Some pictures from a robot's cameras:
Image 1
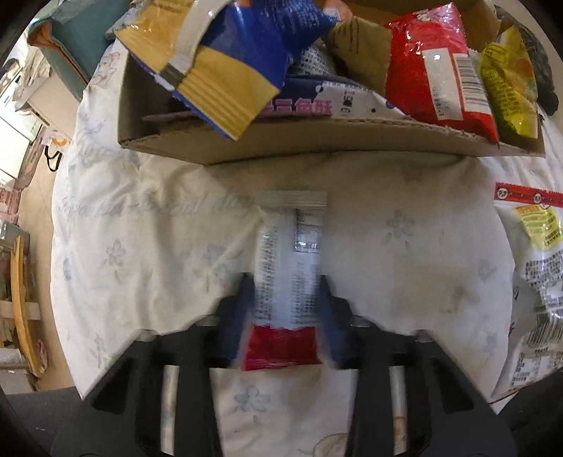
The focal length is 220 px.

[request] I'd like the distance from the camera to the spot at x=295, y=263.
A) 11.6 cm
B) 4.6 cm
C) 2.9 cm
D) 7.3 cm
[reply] A) 11.6 cm
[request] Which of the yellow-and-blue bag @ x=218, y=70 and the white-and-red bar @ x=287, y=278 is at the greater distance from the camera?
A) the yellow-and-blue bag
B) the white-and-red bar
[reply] B) the white-and-red bar
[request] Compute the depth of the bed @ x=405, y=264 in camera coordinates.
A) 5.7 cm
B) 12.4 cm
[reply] B) 12.4 cm
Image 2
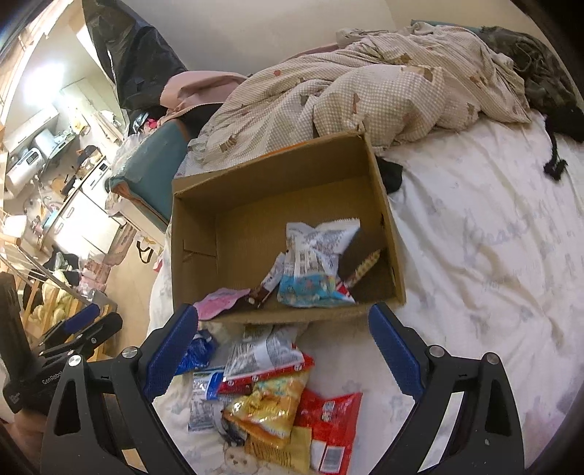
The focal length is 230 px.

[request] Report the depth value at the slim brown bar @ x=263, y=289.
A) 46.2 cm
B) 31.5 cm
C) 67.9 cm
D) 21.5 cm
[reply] B) 31.5 cm
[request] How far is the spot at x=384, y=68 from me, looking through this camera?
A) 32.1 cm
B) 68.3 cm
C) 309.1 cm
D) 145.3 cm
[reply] A) 32.1 cm
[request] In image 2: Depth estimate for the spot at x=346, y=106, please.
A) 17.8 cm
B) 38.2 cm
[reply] B) 38.2 cm
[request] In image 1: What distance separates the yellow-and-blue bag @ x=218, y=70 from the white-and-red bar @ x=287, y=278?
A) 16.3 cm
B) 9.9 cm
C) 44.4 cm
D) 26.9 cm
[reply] B) 9.9 cm
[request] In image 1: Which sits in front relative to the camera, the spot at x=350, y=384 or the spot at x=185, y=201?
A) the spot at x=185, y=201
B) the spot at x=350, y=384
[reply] B) the spot at x=350, y=384
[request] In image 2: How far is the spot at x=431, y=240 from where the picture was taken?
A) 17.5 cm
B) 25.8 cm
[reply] B) 25.8 cm
